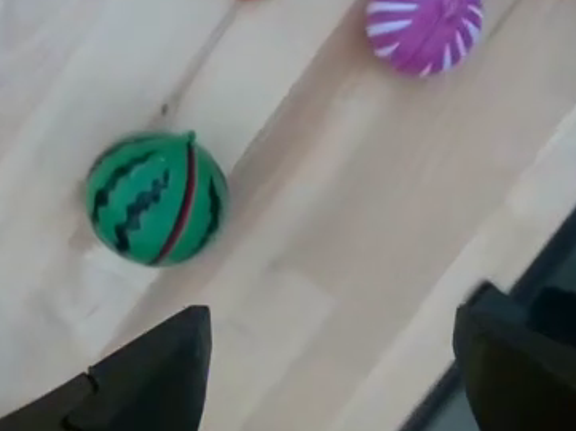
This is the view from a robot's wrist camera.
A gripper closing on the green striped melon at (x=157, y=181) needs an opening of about 2.3 in.
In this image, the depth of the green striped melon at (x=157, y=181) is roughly 8.4 in.
